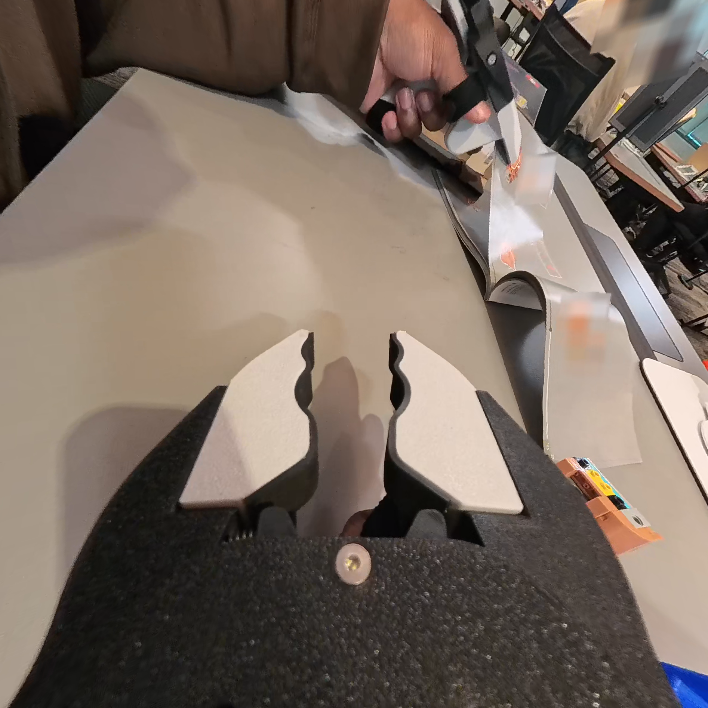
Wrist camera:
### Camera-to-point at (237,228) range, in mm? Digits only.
199

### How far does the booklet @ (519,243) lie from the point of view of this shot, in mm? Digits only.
338

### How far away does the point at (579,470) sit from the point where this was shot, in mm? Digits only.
182

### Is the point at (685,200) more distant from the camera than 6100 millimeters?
no

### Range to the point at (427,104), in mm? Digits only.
283

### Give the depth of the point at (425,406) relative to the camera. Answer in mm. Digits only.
88

